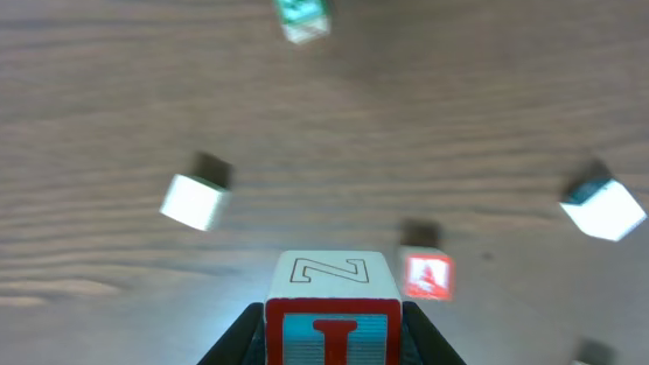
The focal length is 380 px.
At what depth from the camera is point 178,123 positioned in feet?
0.972

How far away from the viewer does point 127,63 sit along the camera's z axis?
11.69 inches

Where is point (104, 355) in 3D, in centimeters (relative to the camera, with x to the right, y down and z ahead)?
(-17.5, 13.7, 29.8)

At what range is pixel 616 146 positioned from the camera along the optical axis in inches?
11.32

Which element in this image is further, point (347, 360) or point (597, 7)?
point (597, 7)

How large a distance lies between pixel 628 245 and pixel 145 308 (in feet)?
1.248

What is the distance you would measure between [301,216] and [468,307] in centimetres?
14.8

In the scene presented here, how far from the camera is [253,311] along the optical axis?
0.280 feet

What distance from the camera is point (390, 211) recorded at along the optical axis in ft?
0.959

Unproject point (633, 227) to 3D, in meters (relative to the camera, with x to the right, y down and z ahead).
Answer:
(0.239, 0.035, 0.287)

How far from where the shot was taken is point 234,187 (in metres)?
0.295

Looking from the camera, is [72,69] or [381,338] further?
[72,69]

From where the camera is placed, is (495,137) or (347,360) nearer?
(347,360)

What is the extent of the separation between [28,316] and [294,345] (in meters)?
0.324

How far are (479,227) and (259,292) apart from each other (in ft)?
0.582

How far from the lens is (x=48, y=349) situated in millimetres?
299

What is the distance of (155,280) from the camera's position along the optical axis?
297 mm

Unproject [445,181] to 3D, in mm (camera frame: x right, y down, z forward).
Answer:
(93, -1, 291)

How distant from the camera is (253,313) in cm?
8.5

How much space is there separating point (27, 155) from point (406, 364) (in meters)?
0.341

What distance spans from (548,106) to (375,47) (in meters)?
0.141
